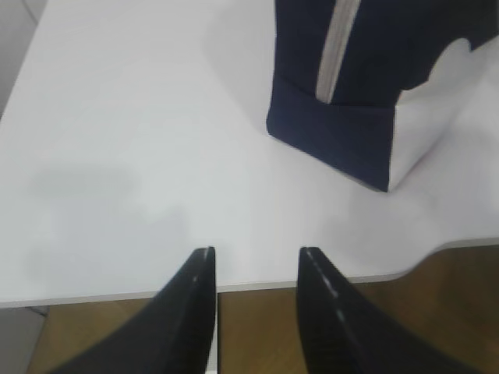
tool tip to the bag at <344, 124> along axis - 7.0 in
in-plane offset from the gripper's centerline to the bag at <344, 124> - 2.6 in to the right; 0.4 in up
